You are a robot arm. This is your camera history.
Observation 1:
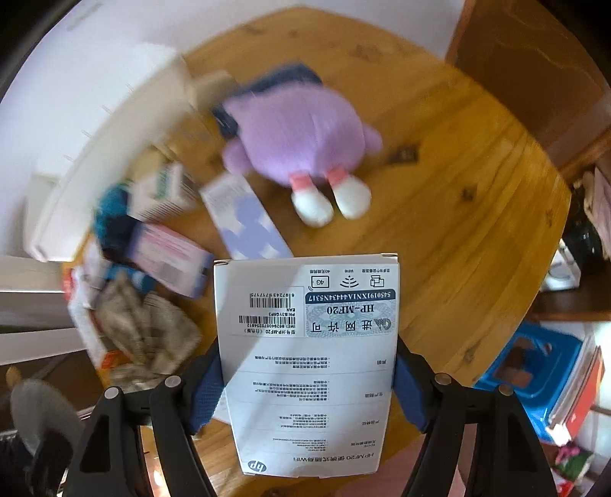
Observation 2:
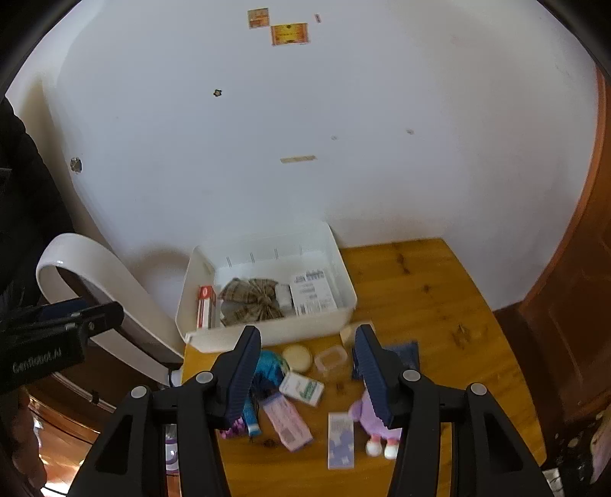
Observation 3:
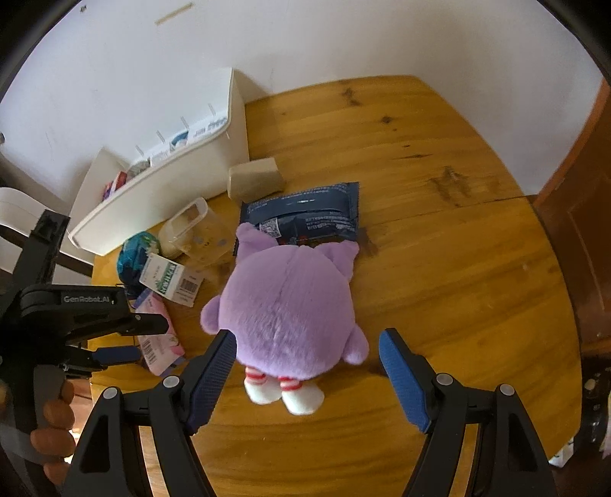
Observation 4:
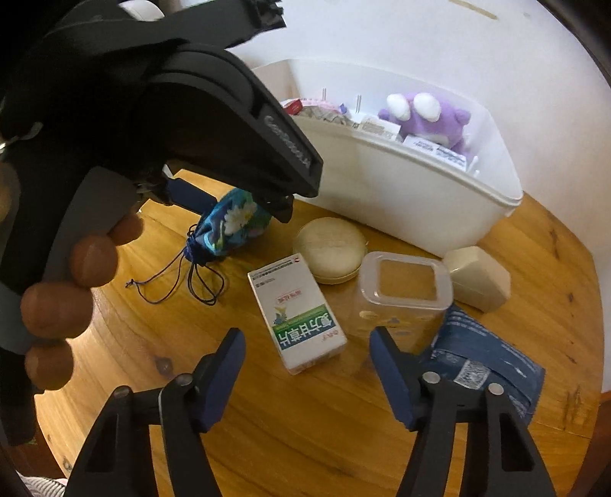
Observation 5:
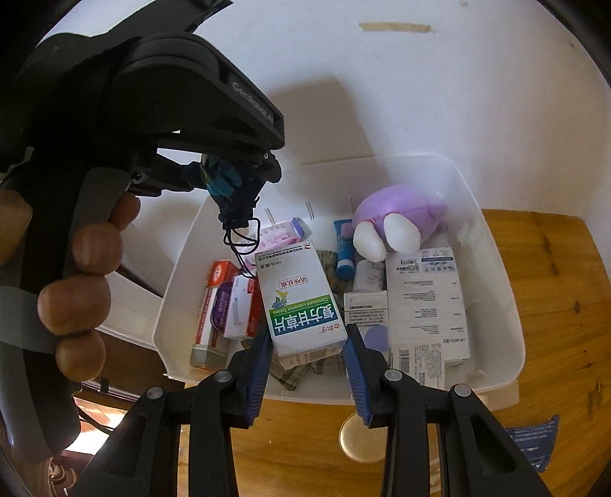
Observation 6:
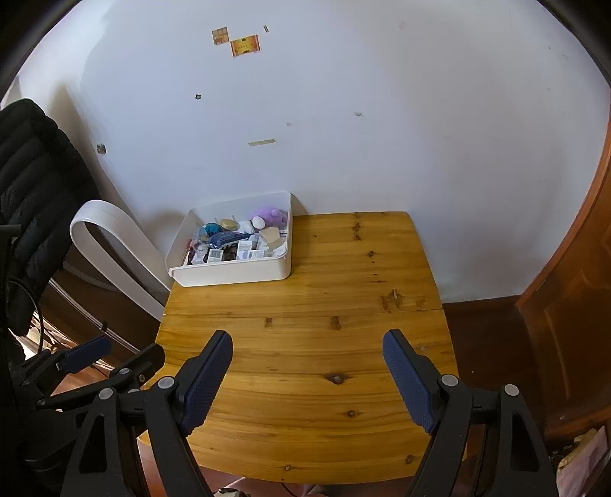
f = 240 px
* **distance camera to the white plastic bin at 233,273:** 49.8 centimeters.
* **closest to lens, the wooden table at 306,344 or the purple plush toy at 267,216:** The wooden table.
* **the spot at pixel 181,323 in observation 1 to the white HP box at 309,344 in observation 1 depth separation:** 8.7 centimeters.
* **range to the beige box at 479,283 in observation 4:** 13.2 centimeters.
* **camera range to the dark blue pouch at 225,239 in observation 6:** 53.4 centimeters.
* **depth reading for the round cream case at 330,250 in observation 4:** 16.5 centimeters.
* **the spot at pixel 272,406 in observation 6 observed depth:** 35.4 centimeters.
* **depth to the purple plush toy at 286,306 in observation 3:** 13.2 centimeters.
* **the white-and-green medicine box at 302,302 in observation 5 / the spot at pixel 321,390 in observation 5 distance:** 13.3 centimeters.
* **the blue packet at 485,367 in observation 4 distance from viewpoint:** 10.2 centimeters.
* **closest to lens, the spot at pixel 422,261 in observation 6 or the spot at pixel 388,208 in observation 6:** The spot at pixel 422,261 in observation 6.
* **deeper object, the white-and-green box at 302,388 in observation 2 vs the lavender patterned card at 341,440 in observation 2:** The white-and-green box.
